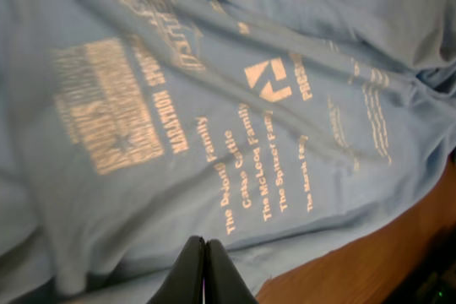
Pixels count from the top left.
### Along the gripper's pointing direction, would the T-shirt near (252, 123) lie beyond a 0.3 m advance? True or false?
False

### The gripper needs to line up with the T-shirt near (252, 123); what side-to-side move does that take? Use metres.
0.041 m to the right to line up with the T-shirt near (252, 123).

